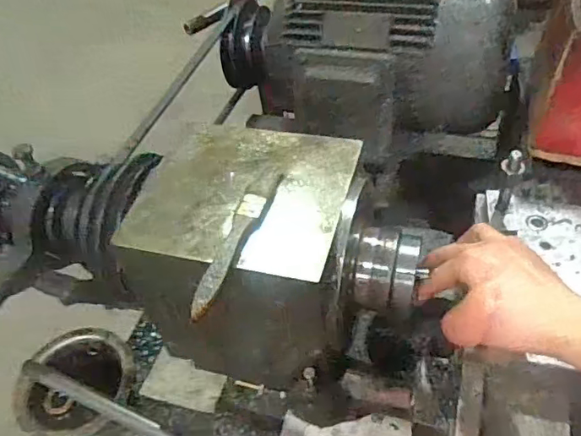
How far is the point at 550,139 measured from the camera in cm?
58.4

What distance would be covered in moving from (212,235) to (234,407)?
0.998 ft

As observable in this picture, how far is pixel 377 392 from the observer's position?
20.08 inches

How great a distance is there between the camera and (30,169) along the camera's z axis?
0.507 meters

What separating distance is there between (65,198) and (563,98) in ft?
1.676

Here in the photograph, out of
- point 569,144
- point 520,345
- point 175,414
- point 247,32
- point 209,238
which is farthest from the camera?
point 247,32

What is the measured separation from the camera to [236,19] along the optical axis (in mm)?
754

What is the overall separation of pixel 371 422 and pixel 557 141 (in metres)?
0.361

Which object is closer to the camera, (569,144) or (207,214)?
(207,214)

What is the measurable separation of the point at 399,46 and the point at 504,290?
1.223ft

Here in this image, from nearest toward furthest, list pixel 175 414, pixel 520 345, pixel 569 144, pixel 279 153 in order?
1. pixel 520 345
2. pixel 279 153
3. pixel 569 144
4. pixel 175 414

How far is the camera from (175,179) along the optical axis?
0.464 m

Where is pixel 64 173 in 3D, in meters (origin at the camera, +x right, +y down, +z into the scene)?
(-0.221, -0.043, 0.530)

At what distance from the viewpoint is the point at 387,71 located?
622mm

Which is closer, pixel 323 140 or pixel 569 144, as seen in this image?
pixel 323 140

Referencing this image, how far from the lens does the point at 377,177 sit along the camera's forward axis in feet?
2.440

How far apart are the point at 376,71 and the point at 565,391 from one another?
0.382 metres

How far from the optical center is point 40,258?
1.733ft

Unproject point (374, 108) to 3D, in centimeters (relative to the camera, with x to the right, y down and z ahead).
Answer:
(9.9, -12.8, 63.4)

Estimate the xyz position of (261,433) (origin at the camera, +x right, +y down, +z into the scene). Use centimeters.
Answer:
(-3.4, 25.0, 62.5)

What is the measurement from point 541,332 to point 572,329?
0.018 metres

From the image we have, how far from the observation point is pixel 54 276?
53.4 cm
